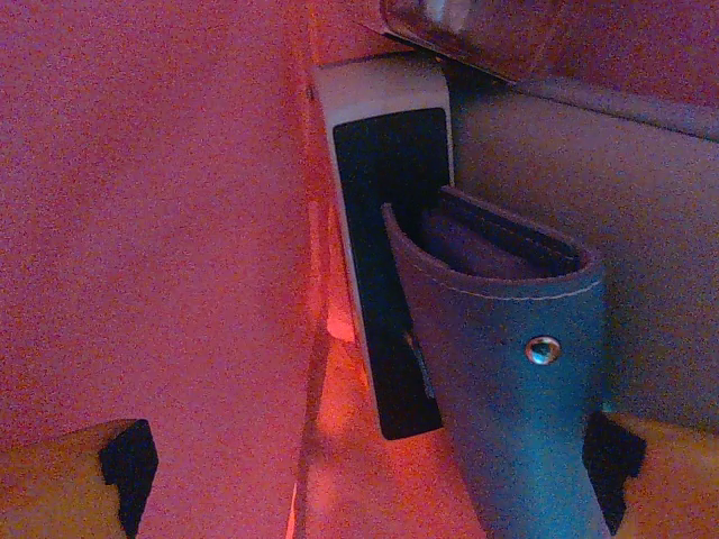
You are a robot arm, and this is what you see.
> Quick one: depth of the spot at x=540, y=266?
0.096 m
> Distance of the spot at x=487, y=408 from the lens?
0.101 m
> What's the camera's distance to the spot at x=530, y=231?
0.098 m
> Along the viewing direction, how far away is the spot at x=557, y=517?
0.105 m
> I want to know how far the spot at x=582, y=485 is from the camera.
0.101 m
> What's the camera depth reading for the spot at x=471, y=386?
0.101 m
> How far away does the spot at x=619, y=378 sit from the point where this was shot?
0.099 m
